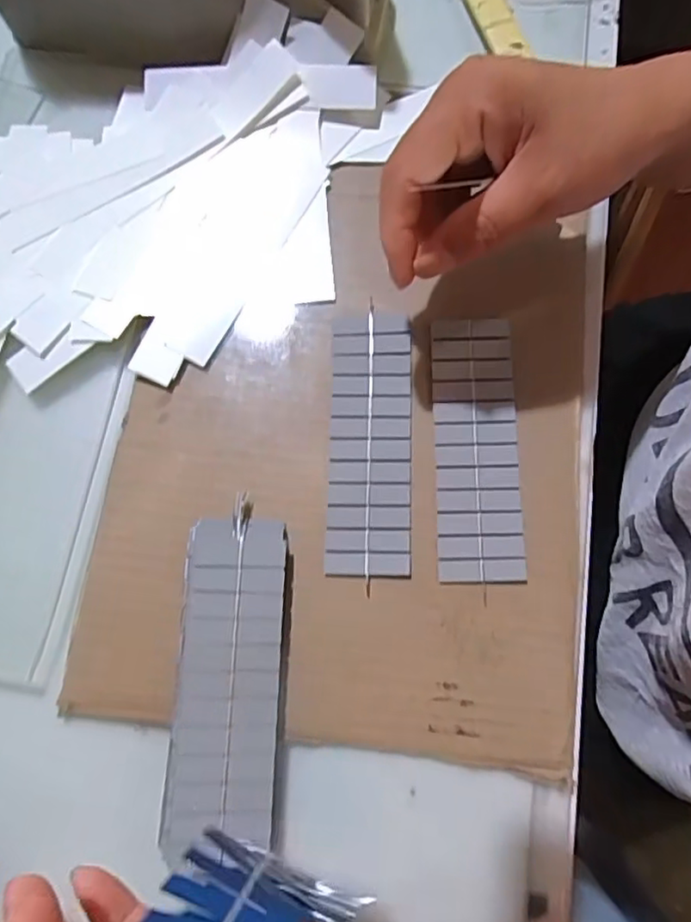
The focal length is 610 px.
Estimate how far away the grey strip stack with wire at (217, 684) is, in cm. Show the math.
Edges: (244, 503), (221, 830)
Physical size ≈ 14.2 cm
Size in pixels = √((244 - 221)² + (830 - 503)²) = 328 px
Depth = focal length × physical size / size in pixels = 610 × 14.2 / 328 = 26.4 cm
